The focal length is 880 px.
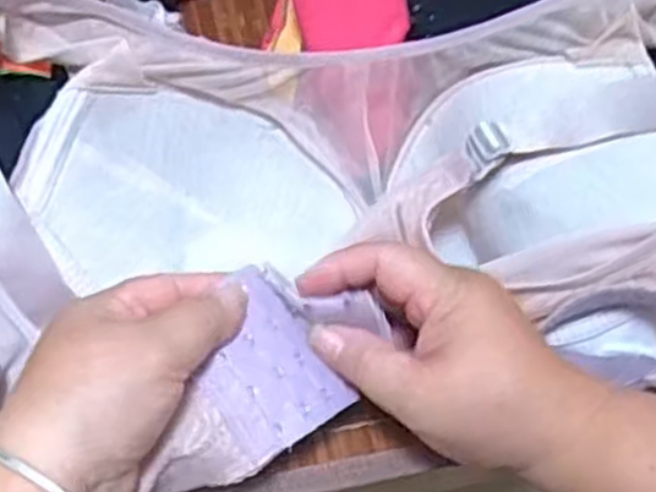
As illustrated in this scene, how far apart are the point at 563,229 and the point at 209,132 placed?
0.17 metres

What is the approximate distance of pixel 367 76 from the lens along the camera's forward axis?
42.2 cm

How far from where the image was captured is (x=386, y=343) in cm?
35.9

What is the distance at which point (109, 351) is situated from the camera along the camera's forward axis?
0.31 m

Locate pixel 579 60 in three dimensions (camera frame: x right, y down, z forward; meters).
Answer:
(0.114, -0.083, 0.415)

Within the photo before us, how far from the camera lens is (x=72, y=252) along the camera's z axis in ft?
1.28

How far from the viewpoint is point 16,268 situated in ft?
1.25

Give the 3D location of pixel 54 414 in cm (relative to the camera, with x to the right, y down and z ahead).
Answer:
(-9.5, 5.8, 29.9)

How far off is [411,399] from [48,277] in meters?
0.17

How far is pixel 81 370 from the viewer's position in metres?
0.31

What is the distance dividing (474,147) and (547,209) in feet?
0.14

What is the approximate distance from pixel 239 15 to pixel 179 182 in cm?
16.2

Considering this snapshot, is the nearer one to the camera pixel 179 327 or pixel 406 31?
pixel 179 327

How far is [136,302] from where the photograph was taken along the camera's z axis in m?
0.35

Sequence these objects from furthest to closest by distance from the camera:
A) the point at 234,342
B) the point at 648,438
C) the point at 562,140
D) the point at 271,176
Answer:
the point at 271,176 → the point at 562,140 → the point at 234,342 → the point at 648,438

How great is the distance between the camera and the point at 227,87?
434 mm

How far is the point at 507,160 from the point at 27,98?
0.755 ft

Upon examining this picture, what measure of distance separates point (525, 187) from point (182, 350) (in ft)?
0.57

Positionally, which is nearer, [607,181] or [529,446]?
[529,446]

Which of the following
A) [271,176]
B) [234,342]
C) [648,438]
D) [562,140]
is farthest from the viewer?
[271,176]

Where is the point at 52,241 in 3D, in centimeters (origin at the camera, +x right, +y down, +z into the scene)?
(-12.1, -0.2, 38.4)

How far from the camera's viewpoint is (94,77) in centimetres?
40.3

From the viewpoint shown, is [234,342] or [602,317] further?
[602,317]
